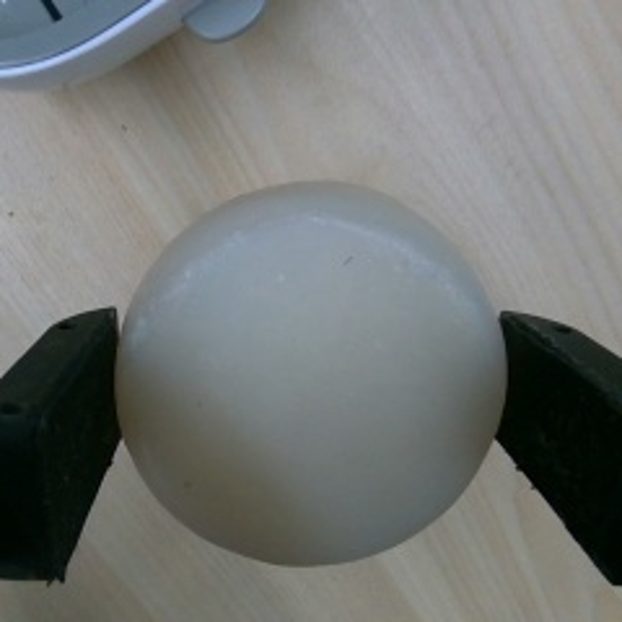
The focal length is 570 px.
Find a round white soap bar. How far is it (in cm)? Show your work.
Position in the image: (312, 369)
Edge pixels: (172, 512), (444, 241)
Apparent span = sqrt((444 - 172)^2 + (512 - 241)^2) = 384 px
Real span ≈ 5.7 cm
Distance = focal length * real span / apparent span = 570 * 5.7 / 384 = 8.5 cm
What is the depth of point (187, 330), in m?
0.079
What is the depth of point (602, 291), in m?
0.188
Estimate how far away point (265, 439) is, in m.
0.081
